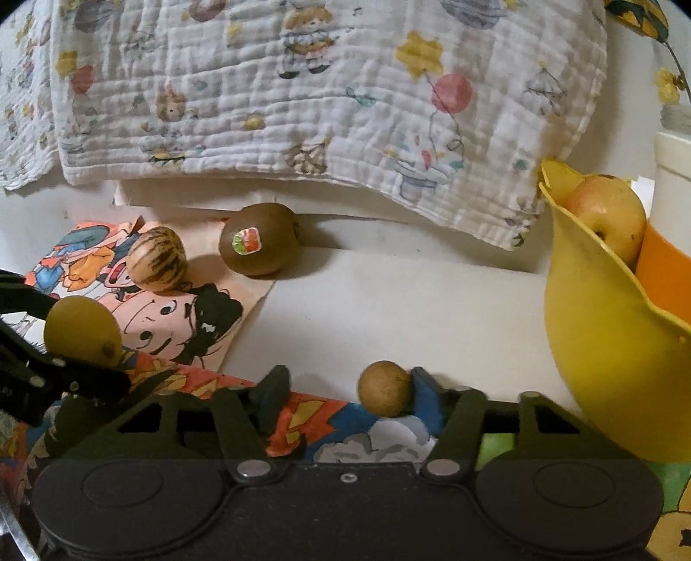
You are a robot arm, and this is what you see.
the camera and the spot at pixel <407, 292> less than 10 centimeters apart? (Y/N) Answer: N
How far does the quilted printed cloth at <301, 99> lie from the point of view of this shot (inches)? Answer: approximately 7.3 inches
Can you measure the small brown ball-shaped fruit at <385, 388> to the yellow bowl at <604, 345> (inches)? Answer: approximately 4.0 inches
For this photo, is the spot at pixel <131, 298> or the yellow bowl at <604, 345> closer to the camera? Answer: the yellow bowl at <604, 345>
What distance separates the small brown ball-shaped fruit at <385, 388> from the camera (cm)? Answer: approximately 14.1 centimeters
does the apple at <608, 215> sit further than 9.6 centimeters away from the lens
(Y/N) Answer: Y
